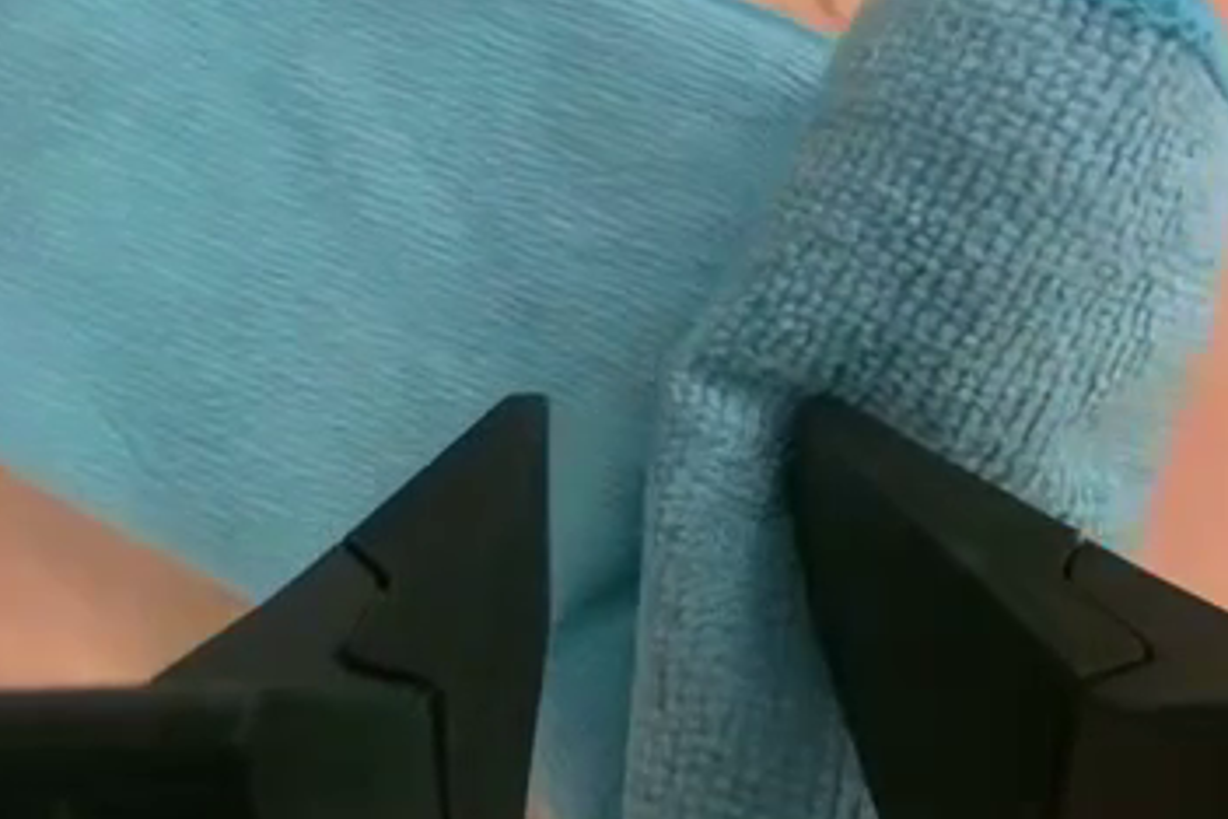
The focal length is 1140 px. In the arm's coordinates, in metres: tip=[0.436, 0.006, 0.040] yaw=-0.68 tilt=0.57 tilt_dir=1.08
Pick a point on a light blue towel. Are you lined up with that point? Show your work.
Light blue towel: at (949, 292)
Where the gripper would land: (702, 443)
Error right in the picture ≈ 0.022 m
Error up in the picture ≈ 0.013 m
Picture right, in the arm's axes = (cos(yaw), sin(yaw)) = (cos(-0.68), sin(-0.68)) = (0.778, -0.629)
Picture up, in the arm's axes = (-sin(yaw), cos(yaw)) = (0.629, 0.778)
Move = error right × picture right + error up × picture up = 0.022 × (0.778, -0.629) + 0.013 × (0.629, 0.778) = (0.025, -0.004) m
Target = tip + move = (0.436, 0.006) + (0.025, -0.004) = (0.461, 0.002) m
Distance to move = √(0.025² + (-0.004)²) = 0.025 m
Lined up (within 0.02 m)? 0.025 ≥ 0.02, so no
